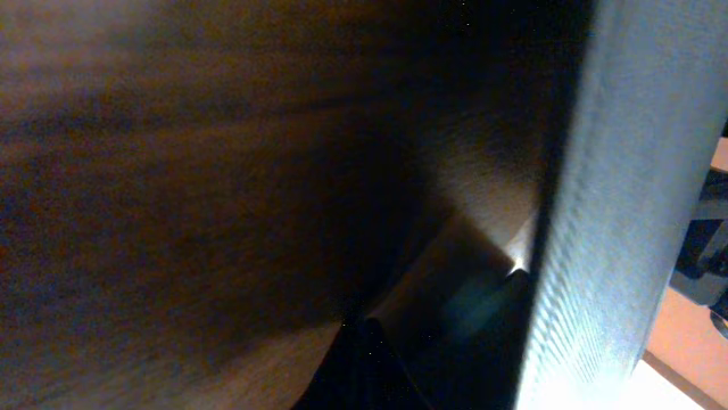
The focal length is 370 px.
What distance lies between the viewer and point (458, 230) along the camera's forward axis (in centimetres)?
11.3

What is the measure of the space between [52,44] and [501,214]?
12.8 centimetres

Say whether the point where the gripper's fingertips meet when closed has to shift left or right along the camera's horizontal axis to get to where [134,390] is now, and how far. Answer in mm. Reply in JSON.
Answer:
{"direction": "left", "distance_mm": 33}

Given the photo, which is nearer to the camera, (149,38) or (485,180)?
(149,38)

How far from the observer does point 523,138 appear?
11.3 centimetres

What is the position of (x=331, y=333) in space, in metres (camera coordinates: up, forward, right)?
(-0.030, 0.089, -0.008)

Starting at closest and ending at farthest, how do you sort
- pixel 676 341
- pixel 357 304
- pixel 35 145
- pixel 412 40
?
pixel 35 145, pixel 412 40, pixel 357 304, pixel 676 341

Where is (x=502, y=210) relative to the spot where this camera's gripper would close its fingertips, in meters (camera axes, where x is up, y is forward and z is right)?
(0.032, 0.036, 0.050)

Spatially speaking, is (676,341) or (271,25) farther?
(676,341)

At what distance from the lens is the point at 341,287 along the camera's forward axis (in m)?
0.08

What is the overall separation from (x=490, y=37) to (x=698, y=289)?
211mm

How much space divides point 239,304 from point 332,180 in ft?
0.08

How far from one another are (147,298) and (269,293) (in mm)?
21

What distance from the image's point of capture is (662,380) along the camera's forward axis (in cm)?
70.2

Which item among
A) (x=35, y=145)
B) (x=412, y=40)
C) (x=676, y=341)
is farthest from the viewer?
(x=676, y=341)

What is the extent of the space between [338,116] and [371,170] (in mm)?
15

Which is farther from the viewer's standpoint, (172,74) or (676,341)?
(676,341)

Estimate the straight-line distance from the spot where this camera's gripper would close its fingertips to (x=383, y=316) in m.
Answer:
0.01

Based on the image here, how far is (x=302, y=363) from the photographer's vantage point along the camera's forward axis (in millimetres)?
86

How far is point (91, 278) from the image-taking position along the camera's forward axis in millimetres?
41

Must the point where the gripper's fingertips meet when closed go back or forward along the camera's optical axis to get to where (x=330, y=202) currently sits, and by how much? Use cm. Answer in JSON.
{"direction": "back", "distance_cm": 3.1}

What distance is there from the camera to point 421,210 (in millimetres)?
90

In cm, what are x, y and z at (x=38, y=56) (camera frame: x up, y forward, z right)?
(1.2, 2.8, -2.5)

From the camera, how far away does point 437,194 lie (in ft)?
0.30

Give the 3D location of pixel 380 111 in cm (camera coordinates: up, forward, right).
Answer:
(1.6, 6.2, 0.3)

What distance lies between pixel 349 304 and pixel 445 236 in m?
0.04

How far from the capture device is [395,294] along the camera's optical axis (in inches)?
4.08
